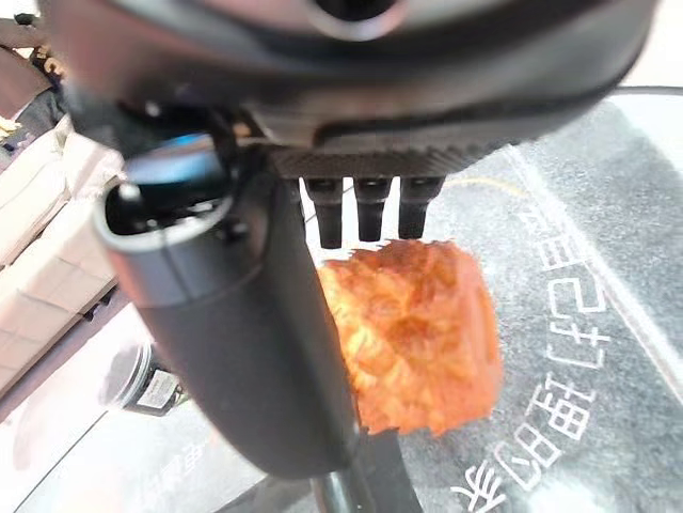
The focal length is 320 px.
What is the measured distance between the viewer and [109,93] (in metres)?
0.04

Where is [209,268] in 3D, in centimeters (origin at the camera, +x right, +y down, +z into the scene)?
(-1.8, 0.0, 4.6)

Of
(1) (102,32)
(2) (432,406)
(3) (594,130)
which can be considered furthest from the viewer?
(3) (594,130)

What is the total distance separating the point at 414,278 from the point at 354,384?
0.151 ft

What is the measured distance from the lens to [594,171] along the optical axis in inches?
6.40

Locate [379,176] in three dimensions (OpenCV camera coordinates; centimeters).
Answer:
(1.0, -2.3, 8.3)

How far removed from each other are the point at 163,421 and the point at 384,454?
24.5cm

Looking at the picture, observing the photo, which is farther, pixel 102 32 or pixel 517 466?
pixel 517 466

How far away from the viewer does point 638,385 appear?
119 millimetres

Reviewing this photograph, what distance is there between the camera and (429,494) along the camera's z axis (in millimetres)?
149

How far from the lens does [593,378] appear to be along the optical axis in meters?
0.13

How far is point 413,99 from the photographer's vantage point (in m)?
0.04

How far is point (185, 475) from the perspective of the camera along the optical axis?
26.3cm

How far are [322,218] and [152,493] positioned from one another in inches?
11.99

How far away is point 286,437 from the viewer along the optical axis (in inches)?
2.61

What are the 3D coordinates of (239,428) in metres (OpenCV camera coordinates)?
(-0.020, 0.032, 0.063)

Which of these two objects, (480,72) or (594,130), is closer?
(480,72)

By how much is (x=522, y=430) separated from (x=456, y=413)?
1.83 inches

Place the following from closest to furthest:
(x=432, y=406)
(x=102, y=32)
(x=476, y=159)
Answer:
(x=102, y=32) → (x=476, y=159) → (x=432, y=406)

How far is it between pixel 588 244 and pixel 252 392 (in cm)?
16.4

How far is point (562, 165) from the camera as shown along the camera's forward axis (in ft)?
0.57

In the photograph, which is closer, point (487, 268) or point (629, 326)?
point (629, 326)
